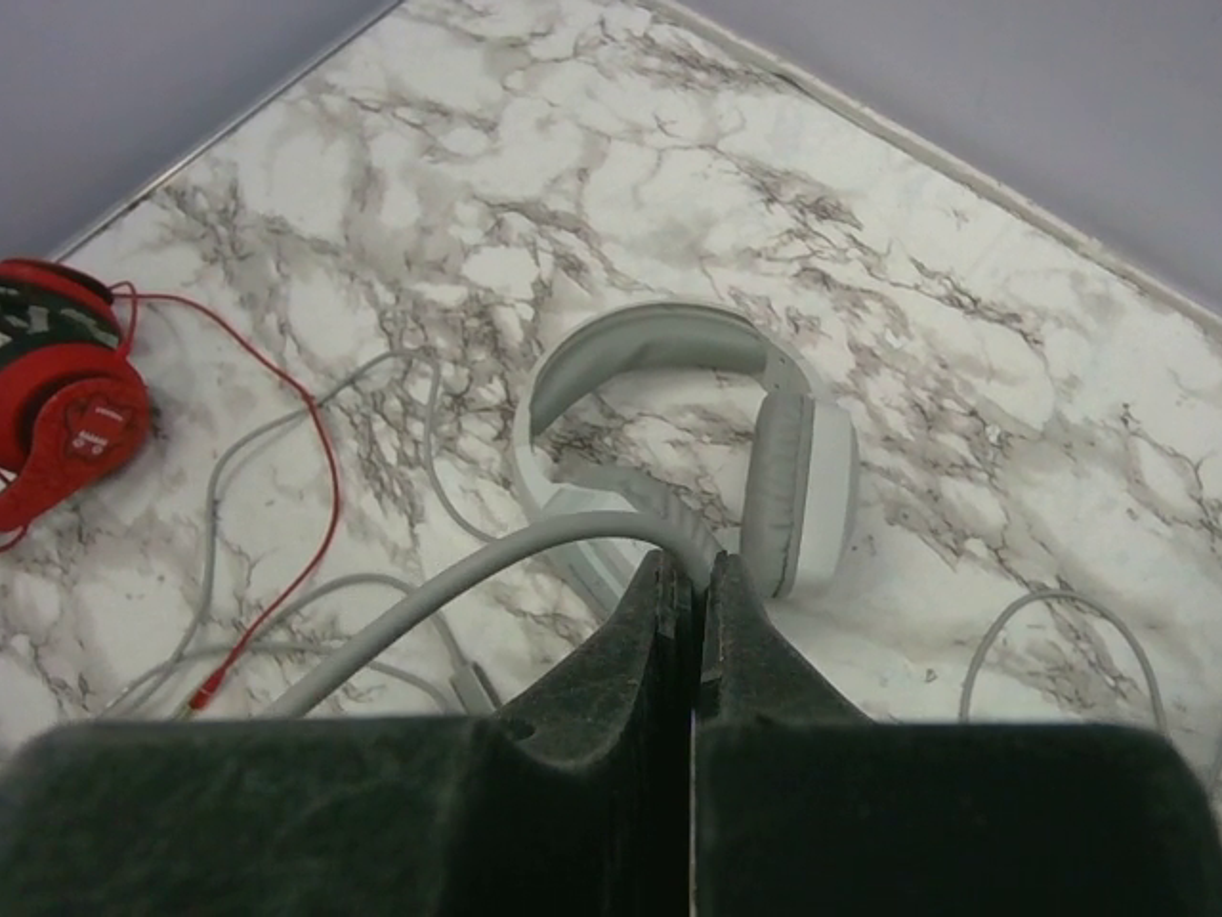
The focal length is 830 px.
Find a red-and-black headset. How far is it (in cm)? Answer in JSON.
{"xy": [58, 400], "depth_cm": 46.3}
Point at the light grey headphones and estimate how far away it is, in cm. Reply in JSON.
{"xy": [659, 335], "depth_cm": 49.5}
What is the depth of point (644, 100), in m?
0.624
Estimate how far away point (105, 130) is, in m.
0.617
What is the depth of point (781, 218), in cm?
57.4
